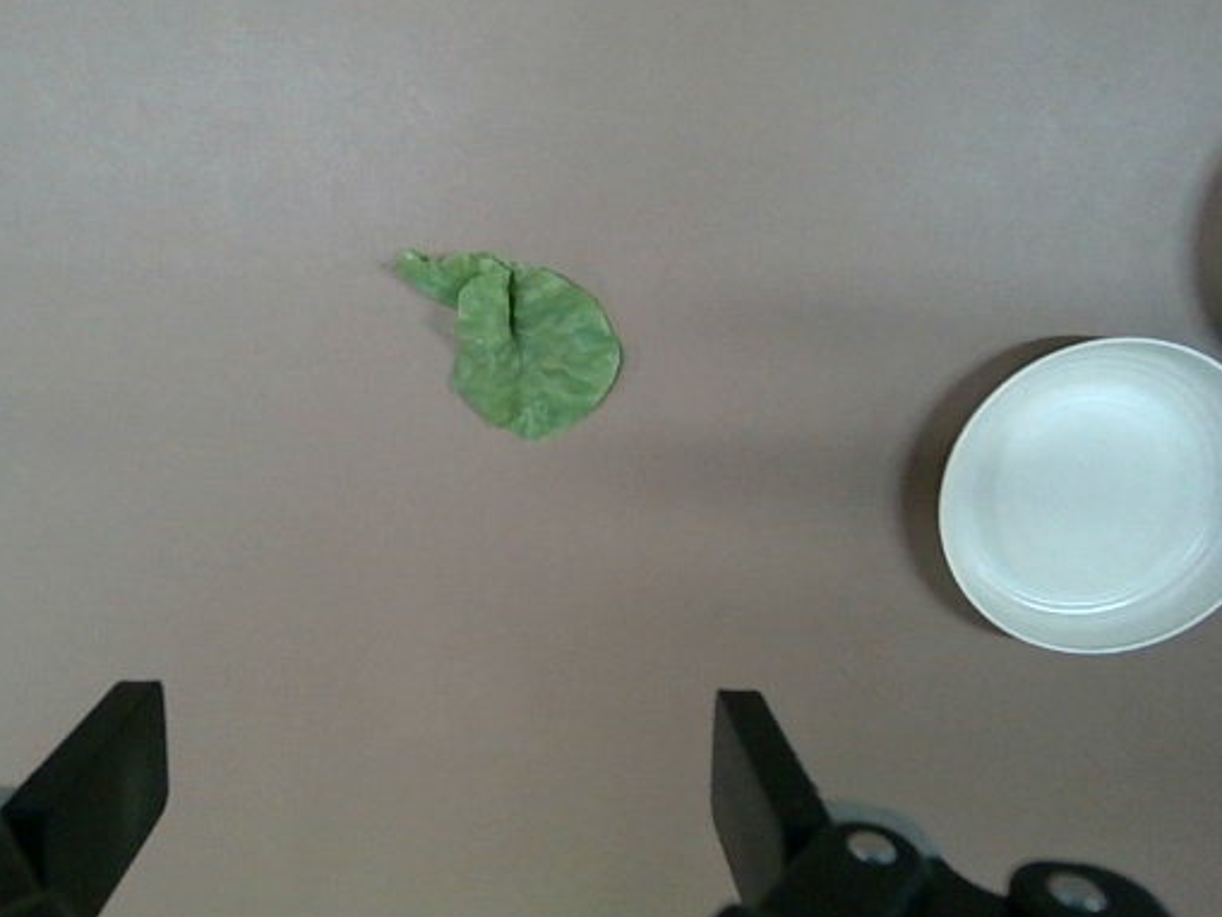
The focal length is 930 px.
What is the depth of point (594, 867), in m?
0.643
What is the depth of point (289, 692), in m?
0.631
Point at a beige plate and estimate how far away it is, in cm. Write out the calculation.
Location: (1100, 495)
Edge pixels: (1098, 339), (1098, 654)
Apparent span = 654 - 339 = 315 px
Real span ≈ 19.8 cm
Depth = focal length · real span / apparent span = 930 · 19.8 / 315 = 58.5 cm
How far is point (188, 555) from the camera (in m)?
0.616
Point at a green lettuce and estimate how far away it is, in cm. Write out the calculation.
Location: (526, 346)
Edge pixels: (480, 253), (568, 427)
Apparent span = √((568 - 480)² + (427 - 253)²) = 195 px
Real span ≈ 11.9 cm
Depth = focal length · real span / apparent span = 930 · 11.9 / 195 = 56.8 cm
